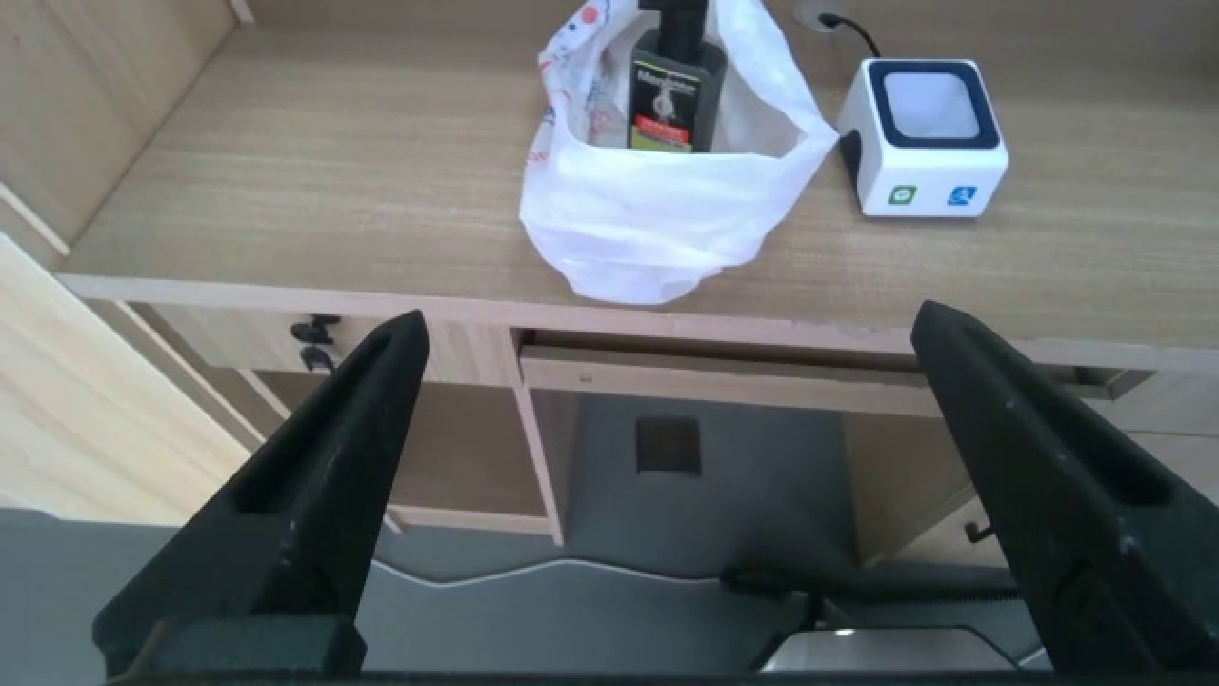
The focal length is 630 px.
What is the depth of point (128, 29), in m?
0.48
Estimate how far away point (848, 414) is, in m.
1.13
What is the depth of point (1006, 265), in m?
0.46
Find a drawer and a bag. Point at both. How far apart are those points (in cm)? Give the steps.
Drawer: pixel (239, 340), depth ≈ 51.4 cm
Bag: pixel (640, 218), depth ≈ 35.9 cm
Offset across the image ≈ 33.1 cm
Depth offset = 51.4 - 35.9 = 15.5 cm
Distance = √(offset across the image² + depth offset²) = √(33.1² + 15.5²) = 36.5 cm
